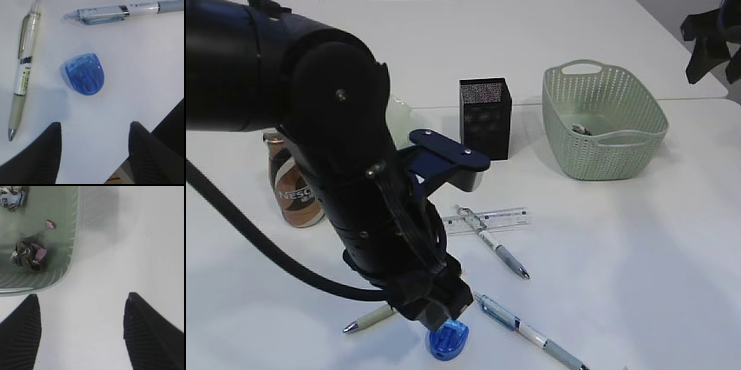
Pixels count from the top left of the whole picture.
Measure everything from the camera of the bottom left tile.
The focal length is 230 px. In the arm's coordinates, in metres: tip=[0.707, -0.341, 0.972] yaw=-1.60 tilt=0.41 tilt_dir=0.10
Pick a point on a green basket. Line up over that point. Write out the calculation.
Green basket: pixel (68, 208)
Spot straight below the gripper: (85, 267)
Gap right in the picture ≈ -0.022 m
Gap up in the picture ≈ 0.076 m
Picture right, in the arm's axes = (cos(yaw), sin(yaw)) = (cos(-1.60), sin(-1.60)) = (-0.029, -1.000)
Picture up, in the arm's axes = (-sin(yaw), cos(yaw)) = (1.000, -0.029)
Move = gap right × picture right + gap up × picture up = -0.022 × (-0.029, -1.000) + 0.076 × (1.000, -0.029) = (0.077, 0.020) m
Target = tip + move = (0.707, -0.341) + (0.077, 0.020) = (0.784, -0.321) m
Length of the move = √(0.077² + 0.020²) = 0.080 m
Already lined up (within 0.02 m)? 0.080 ≥ 0.02, so no
